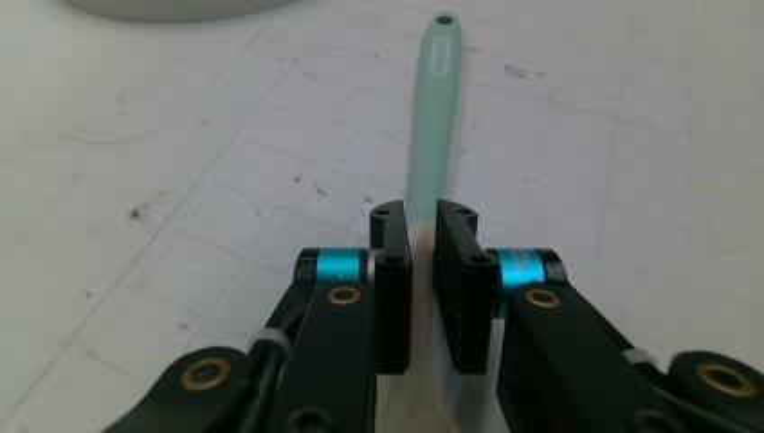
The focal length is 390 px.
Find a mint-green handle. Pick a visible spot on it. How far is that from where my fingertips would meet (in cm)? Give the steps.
Where the fingertips would meet: at (415, 242), depth ≈ 11.4 cm
Mint-green handle: at (438, 58), depth ≈ 15.7 cm
Ahead = object depth - fingertip depth = 15.7 - 11.4 = 4.3 cm
Right of the fingertips ≈ 1.3 cm
Down from the fingertips ≈ -7.1 cm
Total distance = sqrt(ahead^2 + right^2 + down^2) = sqrt(4.3^2 + 1.3^2 + (-7.1)^2) = 8.4 cm
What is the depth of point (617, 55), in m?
0.159
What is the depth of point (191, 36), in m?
0.173
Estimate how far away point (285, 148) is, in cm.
13.7
